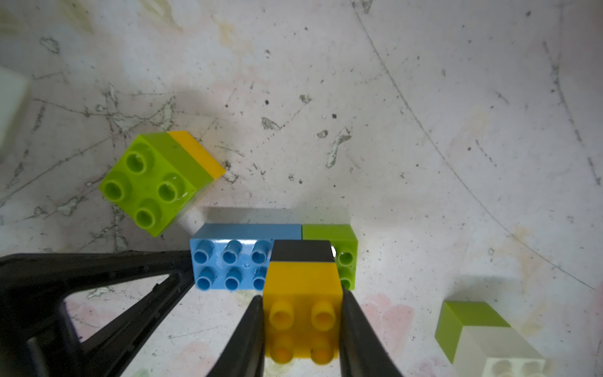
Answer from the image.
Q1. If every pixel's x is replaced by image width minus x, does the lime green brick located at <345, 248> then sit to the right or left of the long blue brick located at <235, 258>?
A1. Left

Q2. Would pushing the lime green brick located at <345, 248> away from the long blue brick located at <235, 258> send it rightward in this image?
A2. Yes

